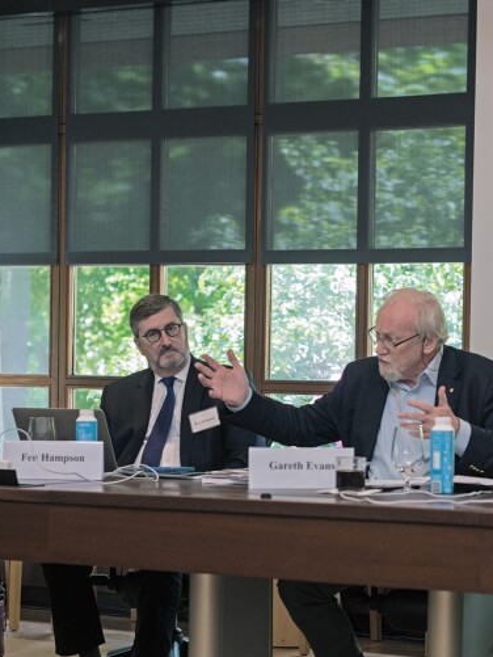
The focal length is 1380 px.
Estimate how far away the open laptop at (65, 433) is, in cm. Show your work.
Endpoints: (18, 438), (111, 440)
True span ≈ 25.4 cm
Span in the image = sqrt((111 - 18)^2 + (440 - 438)^2) = 93 px
Depth = focal length * true span / span in the image = 1380 * 25.4 / 93 = 376.9 cm
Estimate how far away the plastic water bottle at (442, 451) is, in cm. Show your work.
Endpoints: (442, 416), (442, 495)
True span ≈ 17.9 cm
Span in the image = 495 - 416 = 79 px
Depth = focal length * true span / span in the image = 1380 * 17.9 / 79 = 312.7 cm
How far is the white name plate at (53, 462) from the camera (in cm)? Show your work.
Endpoints: (4, 459), (104, 459)
True span ≈ 24.8 cm
Span in the image = 104 - 4 = 100 px
Depth = focal length * true span / span in the image = 1380 * 24.8 / 100 = 342.2 cm
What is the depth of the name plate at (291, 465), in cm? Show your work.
Endpoints: (249, 453), (349, 453)
True span ≈ 23.5 cm
Span in the image = 349 - 249 = 100 px
Depth = focal length * true span / span in the image = 1380 * 23.5 / 100 = 324.3 cm
